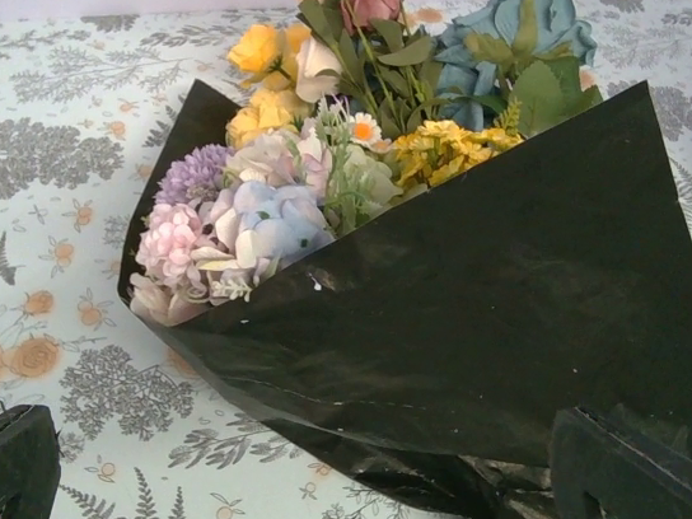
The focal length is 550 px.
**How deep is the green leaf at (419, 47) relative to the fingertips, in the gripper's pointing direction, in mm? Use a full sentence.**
Looking down the gripper's axis, the fingertips are behind the green leaf at (419, 47) by 297 millimeters.

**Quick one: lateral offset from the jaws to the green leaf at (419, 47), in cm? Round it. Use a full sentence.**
Measured left/right from the fingertips, the green leaf at (419, 47) sits 7 centimeters to the right.

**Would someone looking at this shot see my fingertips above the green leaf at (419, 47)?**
No.

